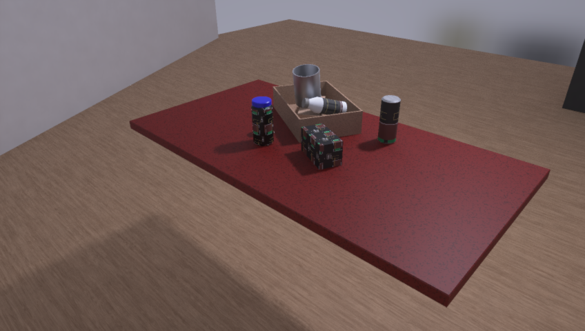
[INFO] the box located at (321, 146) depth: 1.06 m
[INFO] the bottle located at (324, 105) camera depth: 1.28 m
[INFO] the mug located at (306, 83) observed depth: 1.29 m
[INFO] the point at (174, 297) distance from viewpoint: 1.81 m
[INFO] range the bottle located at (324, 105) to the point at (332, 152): 0.25 m
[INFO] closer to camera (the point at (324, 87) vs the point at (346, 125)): The point at (346, 125)
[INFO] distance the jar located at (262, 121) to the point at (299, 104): 0.22 m
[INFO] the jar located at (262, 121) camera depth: 1.17 m
